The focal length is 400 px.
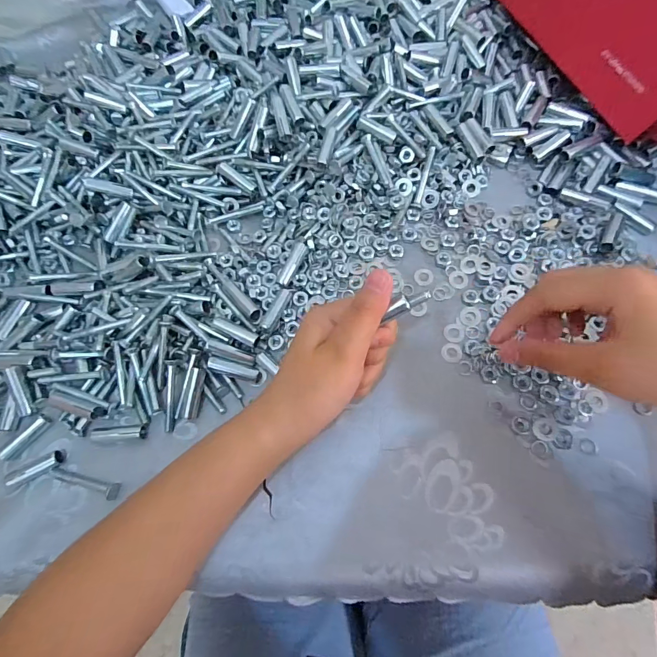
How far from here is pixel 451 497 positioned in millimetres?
281

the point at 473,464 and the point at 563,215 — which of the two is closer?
the point at 473,464

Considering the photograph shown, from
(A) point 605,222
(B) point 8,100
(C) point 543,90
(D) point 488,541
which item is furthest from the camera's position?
(B) point 8,100

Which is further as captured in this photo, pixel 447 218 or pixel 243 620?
pixel 243 620

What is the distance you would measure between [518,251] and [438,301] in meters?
0.081

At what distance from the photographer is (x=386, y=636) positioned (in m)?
0.433

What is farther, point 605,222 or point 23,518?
point 605,222

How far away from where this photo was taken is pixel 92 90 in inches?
15.21

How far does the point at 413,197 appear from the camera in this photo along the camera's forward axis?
365 millimetres

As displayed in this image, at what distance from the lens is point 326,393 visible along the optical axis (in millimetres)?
224

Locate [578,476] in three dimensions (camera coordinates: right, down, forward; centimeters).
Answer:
(17.4, 10.2, 27.9)

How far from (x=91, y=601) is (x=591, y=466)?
32.7 centimetres

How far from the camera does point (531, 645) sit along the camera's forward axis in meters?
0.397

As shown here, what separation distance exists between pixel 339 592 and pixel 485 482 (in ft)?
0.413

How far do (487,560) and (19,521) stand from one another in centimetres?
33.2

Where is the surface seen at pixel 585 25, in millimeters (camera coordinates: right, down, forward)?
(240, -284, 371)

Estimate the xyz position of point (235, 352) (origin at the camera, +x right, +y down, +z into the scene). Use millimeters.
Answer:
(-74, 18, 316)

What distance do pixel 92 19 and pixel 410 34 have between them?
400mm

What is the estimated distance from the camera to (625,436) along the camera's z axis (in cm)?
28.8

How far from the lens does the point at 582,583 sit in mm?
263

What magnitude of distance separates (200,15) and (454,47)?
29.4 cm

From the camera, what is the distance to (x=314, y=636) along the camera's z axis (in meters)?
0.413

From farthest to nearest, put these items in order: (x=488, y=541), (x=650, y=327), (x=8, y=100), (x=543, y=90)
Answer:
1. (x=8, y=100)
2. (x=543, y=90)
3. (x=488, y=541)
4. (x=650, y=327)
